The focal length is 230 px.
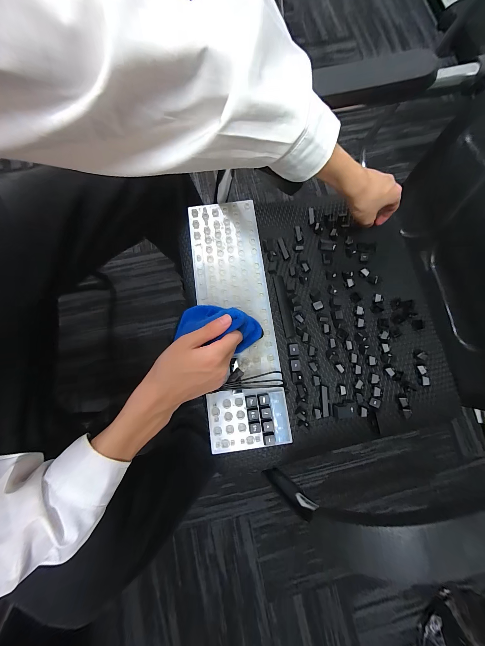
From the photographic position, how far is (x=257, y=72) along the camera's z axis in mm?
185

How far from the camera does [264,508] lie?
29.95 inches

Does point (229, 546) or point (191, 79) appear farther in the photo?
point (229, 546)

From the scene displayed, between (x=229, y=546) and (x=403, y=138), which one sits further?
(x=403, y=138)

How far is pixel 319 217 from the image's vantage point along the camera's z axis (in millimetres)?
457

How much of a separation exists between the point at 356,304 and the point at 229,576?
864 mm

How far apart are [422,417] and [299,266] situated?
1.097ft

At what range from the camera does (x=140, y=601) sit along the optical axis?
2.202 feet

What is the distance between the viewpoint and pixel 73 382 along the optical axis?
0.84 meters

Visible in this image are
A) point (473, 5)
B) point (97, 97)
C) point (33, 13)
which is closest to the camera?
point (33, 13)

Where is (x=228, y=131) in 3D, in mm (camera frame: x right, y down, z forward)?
(-12, -166, 201)

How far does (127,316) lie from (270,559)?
94.5cm

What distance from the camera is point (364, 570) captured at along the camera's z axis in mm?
202

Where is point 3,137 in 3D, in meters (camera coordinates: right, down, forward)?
(-0.174, -0.135, 0.169)

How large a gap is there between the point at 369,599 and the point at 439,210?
4.312 feet

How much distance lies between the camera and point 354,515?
21.7 cm

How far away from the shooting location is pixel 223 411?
36.2 cm

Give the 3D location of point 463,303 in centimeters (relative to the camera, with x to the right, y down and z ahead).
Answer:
(83.5, -7.3, 87.7)

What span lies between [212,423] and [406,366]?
347 millimetres

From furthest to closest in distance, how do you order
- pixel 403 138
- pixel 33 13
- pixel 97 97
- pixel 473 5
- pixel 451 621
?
pixel 403 138 → pixel 451 621 → pixel 473 5 → pixel 97 97 → pixel 33 13

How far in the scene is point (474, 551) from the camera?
0.18m

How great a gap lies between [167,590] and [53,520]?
0.79 meters
